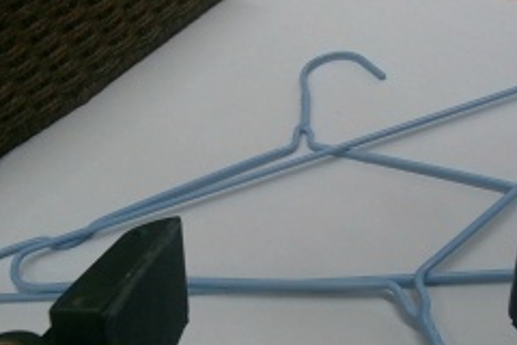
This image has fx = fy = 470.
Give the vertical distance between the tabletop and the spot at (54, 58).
~0.040 m
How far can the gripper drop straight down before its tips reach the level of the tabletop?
~0.100 m
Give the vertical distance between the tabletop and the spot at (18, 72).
~0.044 m
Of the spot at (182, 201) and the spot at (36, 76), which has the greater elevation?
the spot at (36, 76)
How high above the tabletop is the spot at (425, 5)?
~0.000 m
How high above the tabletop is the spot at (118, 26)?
~0.034 m
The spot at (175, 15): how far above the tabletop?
~0.016 m
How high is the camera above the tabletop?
~0.191 m
